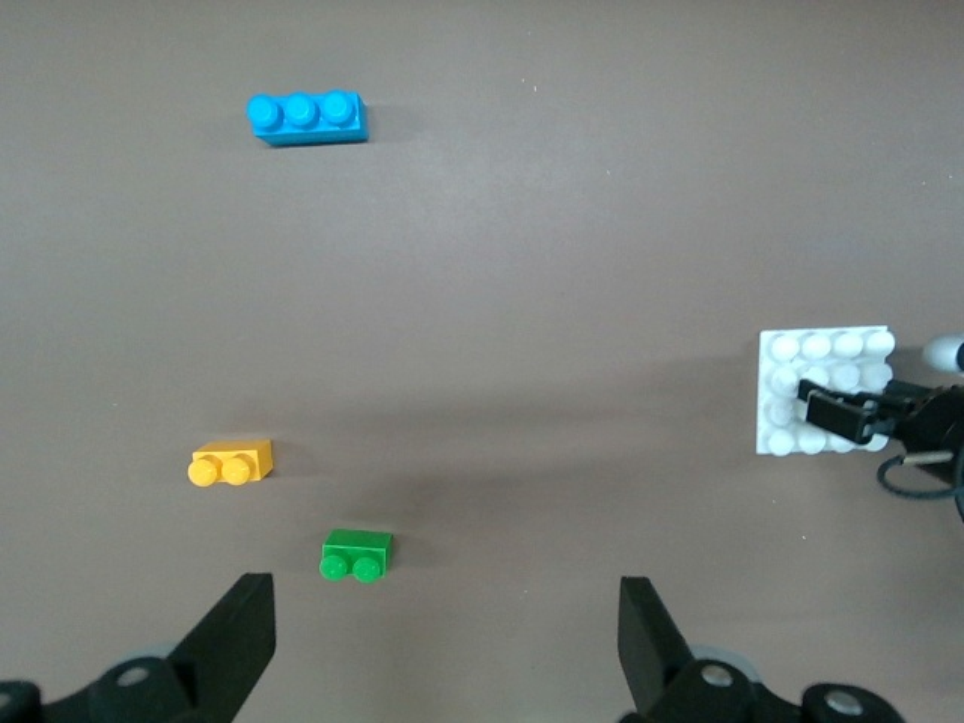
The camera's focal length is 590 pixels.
**Can you tell me if the green block at pixel (359, 553) is too wide for a gripper that opens to 13 cm?**
no

**Which horizontal direction should the blue three-stud brick at pixel (298, 119) be moved so that it is in the centre of the image, not off to one side?**
right

**Which way in the image, up or down, should the robot move the yellow block at pixel (243, 460) to put it at the blue three-stud brick at pixel (298, 119)?**
up

**Would a finger opening of 3 cm be too small for the blue three-stud brick at pixel (298, 119)?**
yes

**The blue three-stud brick at pixel (298, 119) doesn't move. Which direction in the frame, up or down, does the green block at pixel (359, 553) have to travel to reach it?**
up

**Picture the camera frozen in place: which way must the yellow block at pixel (243, 460) move to reach the horizontal centre of the image?**
right

